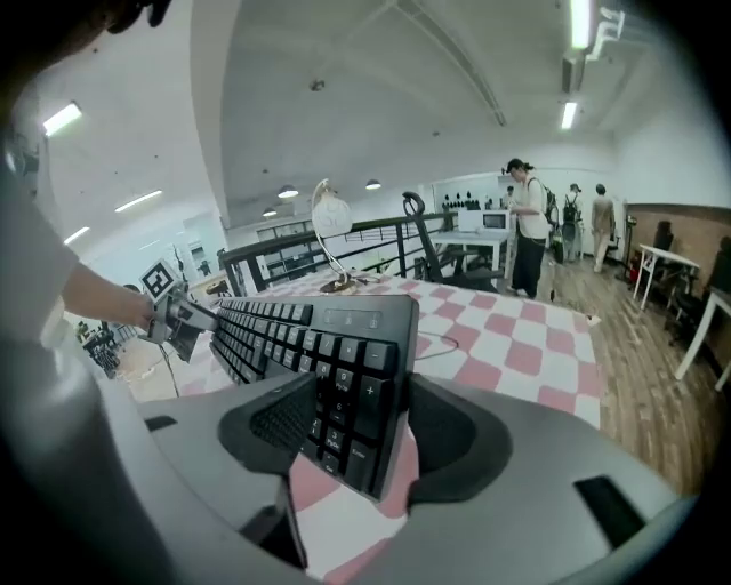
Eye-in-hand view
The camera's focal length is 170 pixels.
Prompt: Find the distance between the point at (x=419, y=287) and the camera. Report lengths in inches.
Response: 24.0 in

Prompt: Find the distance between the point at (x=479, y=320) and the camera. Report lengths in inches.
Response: 14.5 in

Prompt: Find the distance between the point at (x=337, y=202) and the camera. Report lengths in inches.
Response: 20.2 in

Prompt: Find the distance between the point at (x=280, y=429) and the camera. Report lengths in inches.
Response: 2.5 in

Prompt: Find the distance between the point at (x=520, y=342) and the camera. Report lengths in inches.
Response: 10.7 in

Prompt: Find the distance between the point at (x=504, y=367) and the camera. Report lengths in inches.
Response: 9.2 in

